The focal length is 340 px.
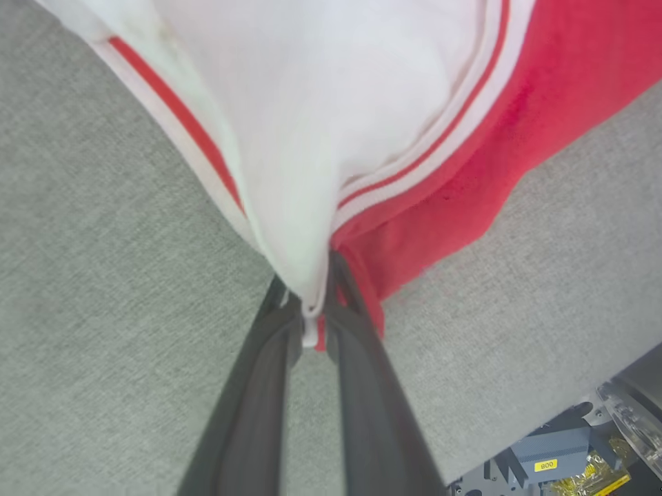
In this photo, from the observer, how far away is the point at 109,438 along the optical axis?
137mm

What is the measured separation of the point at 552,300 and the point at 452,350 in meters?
0.046

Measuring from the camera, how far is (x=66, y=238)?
0.111m

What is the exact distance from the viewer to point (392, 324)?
0.132m

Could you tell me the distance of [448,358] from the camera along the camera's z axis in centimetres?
14.3

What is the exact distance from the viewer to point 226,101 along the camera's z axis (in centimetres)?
9.3

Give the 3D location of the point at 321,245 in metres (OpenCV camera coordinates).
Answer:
(-0.003, -0.001, 0.098)

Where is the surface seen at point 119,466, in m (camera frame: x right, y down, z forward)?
(-0.090, 0.094, 0.142)

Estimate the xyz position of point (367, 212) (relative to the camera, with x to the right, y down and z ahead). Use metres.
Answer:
(0.012, -0.012, 0.109)

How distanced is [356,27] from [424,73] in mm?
23

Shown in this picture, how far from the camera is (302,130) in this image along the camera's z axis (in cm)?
9.7

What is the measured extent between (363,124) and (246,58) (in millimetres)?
38

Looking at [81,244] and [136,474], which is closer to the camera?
[81,244]

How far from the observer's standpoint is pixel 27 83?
9.7cm

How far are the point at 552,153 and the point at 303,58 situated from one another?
0.291 feet

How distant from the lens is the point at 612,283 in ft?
0.457

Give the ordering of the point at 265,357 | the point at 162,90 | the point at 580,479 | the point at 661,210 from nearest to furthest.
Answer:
the point at 265,357, the point at 162,90, the point at 661,210, the point at 580,479

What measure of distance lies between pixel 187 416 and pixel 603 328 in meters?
0.183

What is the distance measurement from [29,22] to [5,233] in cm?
6.8

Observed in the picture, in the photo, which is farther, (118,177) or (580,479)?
(580,479)

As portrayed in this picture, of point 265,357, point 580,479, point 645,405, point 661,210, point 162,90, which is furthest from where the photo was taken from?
point 580,479

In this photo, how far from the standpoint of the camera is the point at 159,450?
0.463 ft
